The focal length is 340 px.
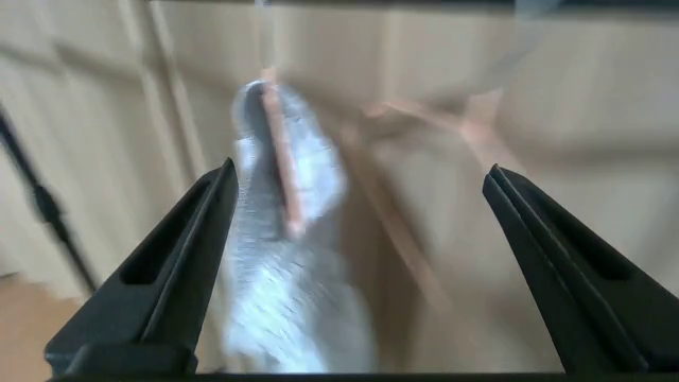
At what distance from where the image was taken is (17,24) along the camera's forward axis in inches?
19.21
